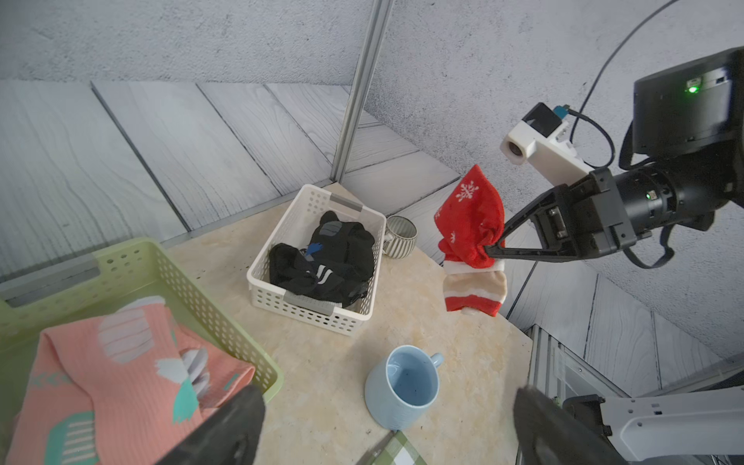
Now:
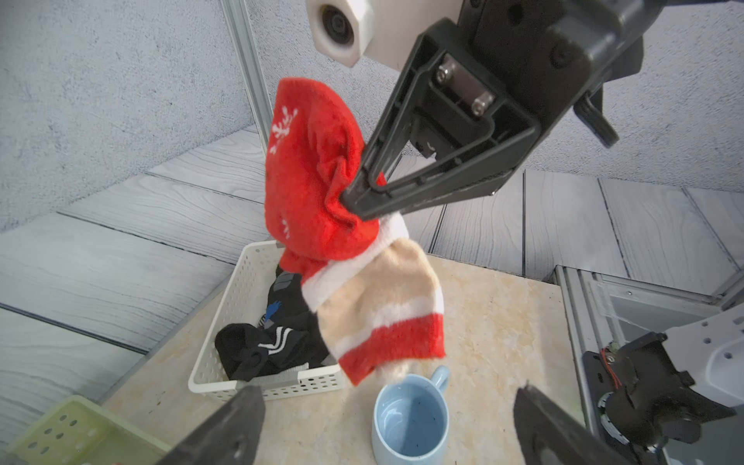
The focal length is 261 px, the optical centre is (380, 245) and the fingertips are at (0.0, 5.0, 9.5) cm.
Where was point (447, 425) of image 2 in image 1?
[435, 395]
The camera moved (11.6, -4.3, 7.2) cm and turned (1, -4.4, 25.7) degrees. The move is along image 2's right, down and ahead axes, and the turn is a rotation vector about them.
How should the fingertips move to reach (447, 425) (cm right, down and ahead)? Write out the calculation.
Match in image 1: (435, 395)
Lens distortion: small, but non-square pixels can throw off triangulation
Depth ≈ 29.6 cm
Right of the camera ≈ 7.5 cm
Down from the camera ≈ 19.0 cm
Offset = (right, down, depth) − fingertips = (7.5, 19.0, 29.6) − (0.0, 5.0, 9.5) = (7.5, 14.0, 20.1) cm
Between the fingers? no
